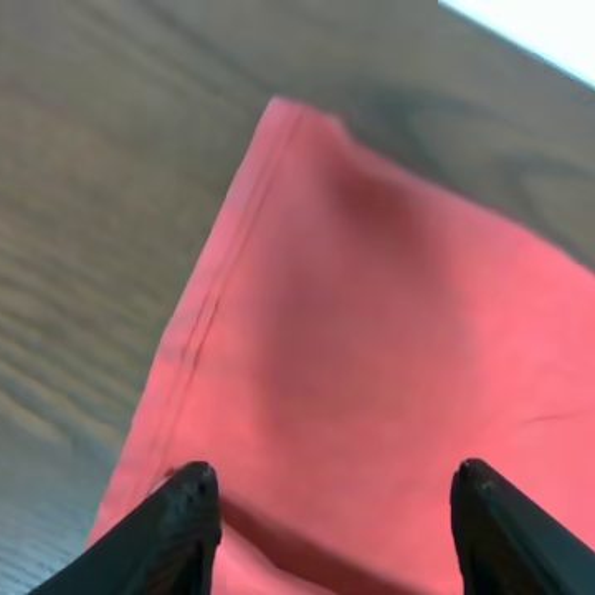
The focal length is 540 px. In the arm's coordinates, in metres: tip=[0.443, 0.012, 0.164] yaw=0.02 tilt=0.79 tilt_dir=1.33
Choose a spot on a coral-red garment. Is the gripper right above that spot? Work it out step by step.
Coral-red garment: at (395, 341)
Going straight down, the gripper lands at: (240, 471)
Gap right in the picture ≈ 0.080 m
Gap up in the picture ≈ 0.068 m
Picture right, in the arm's axes = (cos(yaw), sin(yaw)) = (cos(0.02), sin(0.02)) = (1.000, 0.020)
Picture up, in the arm's axes = (-sin(yaw), cos(yaw)) = (-0.020, 1.000)
Move = gap right · picture right + gap up · picture up = 0.080 · (1.000, 0.020) + 0.068 · (-0.020, 1.000) = (0.079, 0.070) m
New position = tip + move = (0.443, 0.012) + (0.079, 0.070) = (0.522, 0.082) m
Distance to move = √(0.079² + 0.070²) = 0.106 m
Lined up (within 0.02 m)? 0.106 ≥ 0.02, so no
